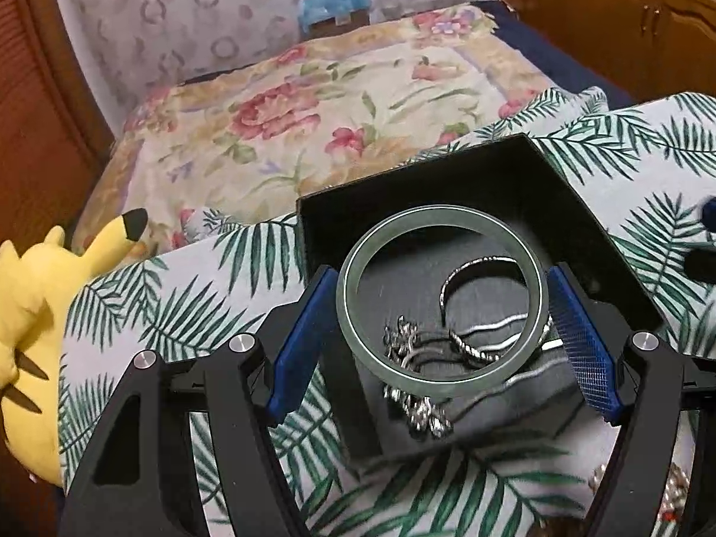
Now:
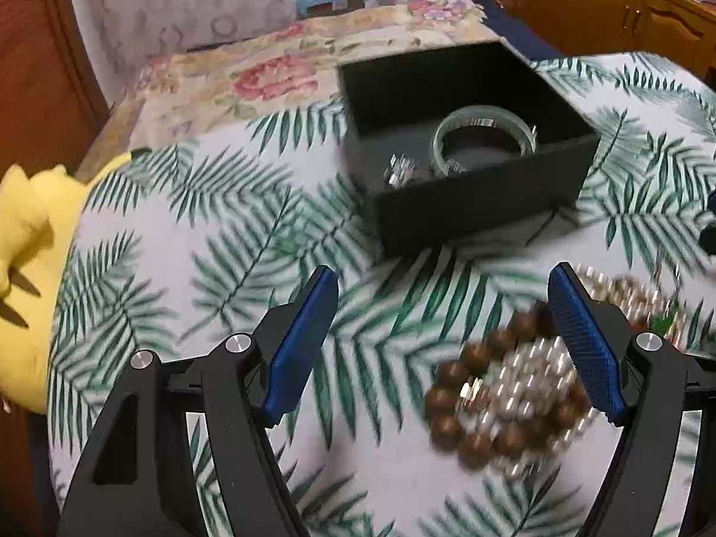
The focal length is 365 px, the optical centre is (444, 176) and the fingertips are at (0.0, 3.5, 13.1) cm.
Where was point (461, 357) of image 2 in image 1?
out of view
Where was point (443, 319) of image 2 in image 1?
[454, 529]
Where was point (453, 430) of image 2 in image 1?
out of view
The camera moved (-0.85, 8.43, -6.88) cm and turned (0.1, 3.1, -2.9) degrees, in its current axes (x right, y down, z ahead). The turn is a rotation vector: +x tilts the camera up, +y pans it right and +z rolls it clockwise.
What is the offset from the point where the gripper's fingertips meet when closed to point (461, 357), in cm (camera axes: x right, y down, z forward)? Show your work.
Match in image 1: out of view, so can't triangulate
Depth by eye ≈ 15.0 cm
Right of the camera ≈ 0.7 cm
Down from the camera ≈ 8.1 cm
Offset = (right, down, depth) − fingertips = (0.7, 8.1, 15.0) − (0.0, 3.5, 13.1) = (0.7, 4.6, 1.9) cm
Between the fingers? no
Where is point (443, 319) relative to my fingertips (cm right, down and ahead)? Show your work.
Match in image 1: (454, 529)
Lens distortion: too large to triangulate
Depth by eye ≈ 17.1 cm
Right of the camera ≈ -0.1 cm
Down from the camera ≈ 7.1 cm
Offset = (right, down, depth) − fingertips = (-0.1, 7.1, 17.1) − (0.0, 3.5, 13.1) = (-0.1, 3.6, 4.0) cm
Between the fingers? no
